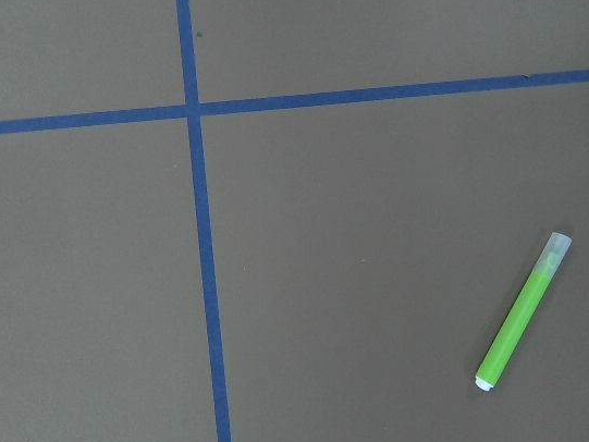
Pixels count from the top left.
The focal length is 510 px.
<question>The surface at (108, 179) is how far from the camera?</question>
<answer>About 0.392 metres.</answer>
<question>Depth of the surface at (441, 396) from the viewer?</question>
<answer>About 0.392 metres.</answer>
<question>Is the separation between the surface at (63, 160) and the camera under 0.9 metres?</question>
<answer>Yep.</answer>
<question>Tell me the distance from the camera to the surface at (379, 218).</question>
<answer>About 0.396 metres.</answer>
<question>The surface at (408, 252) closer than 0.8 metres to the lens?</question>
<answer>Yep.</answer>
